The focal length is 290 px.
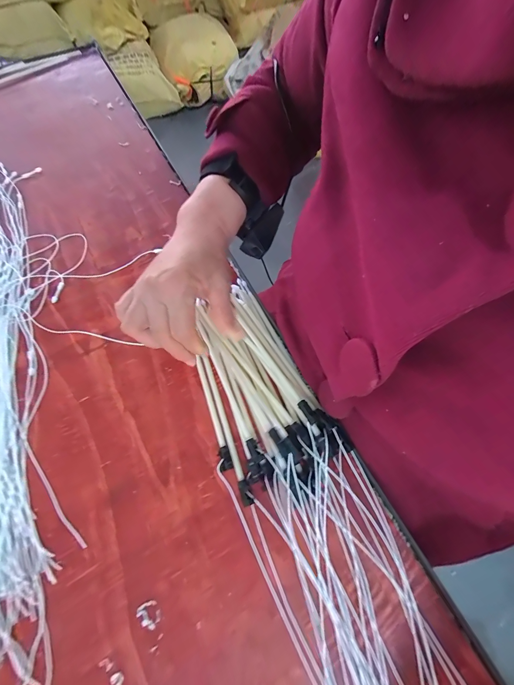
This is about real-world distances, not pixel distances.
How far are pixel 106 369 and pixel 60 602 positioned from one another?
8.37 inches

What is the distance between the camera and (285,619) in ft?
0.819

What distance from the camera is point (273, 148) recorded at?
0.992 feet

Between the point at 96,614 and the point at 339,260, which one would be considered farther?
the point at 96,614

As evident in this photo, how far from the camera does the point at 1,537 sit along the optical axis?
26.7 cm

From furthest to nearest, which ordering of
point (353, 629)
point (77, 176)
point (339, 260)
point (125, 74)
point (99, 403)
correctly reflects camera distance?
point (125, 74) → point (77, 176) → point (99, 403) → point (353, 629) → point (339, 260)

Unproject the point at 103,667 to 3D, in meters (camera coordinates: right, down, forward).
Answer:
(-0.125, 0.265, 0.236)

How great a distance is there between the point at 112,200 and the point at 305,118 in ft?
0.989

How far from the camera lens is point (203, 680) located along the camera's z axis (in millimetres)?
233

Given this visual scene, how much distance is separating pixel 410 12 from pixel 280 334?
25.7cm

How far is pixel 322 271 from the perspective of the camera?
0.220 meters

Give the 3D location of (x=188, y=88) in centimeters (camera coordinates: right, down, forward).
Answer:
(-36.8, -136.5, 155.8)

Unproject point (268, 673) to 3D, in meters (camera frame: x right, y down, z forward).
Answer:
(0.009, 0.267, 0.235)

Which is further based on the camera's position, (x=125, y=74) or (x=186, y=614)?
(x=125, y=74)

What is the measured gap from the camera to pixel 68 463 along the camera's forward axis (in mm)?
298

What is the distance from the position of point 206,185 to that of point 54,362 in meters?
0.264

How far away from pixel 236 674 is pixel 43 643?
6.37 inches

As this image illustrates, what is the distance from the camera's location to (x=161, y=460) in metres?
0.297

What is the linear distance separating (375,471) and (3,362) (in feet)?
1.404

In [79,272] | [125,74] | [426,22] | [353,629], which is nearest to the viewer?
[426,22]

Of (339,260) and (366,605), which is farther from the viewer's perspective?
(366,605)

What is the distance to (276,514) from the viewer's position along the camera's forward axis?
10.82 inches

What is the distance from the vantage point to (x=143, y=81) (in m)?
1.468
